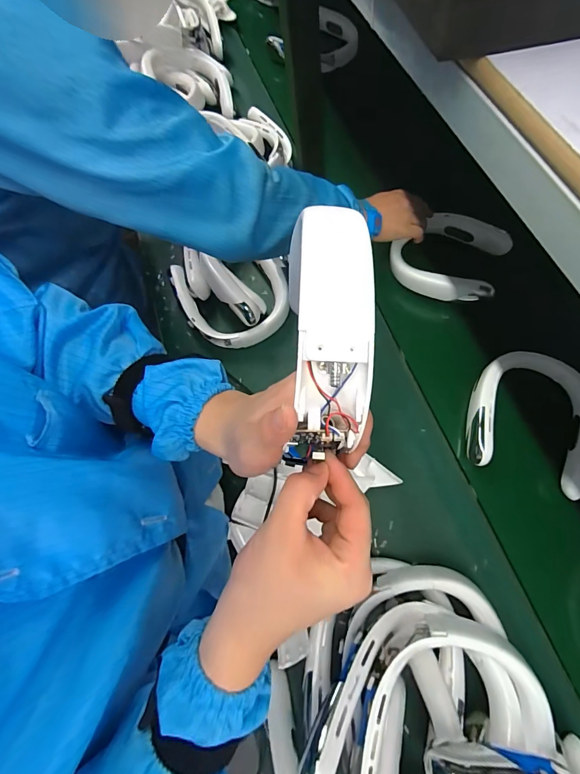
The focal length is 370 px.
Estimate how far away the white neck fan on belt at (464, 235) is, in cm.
69.2
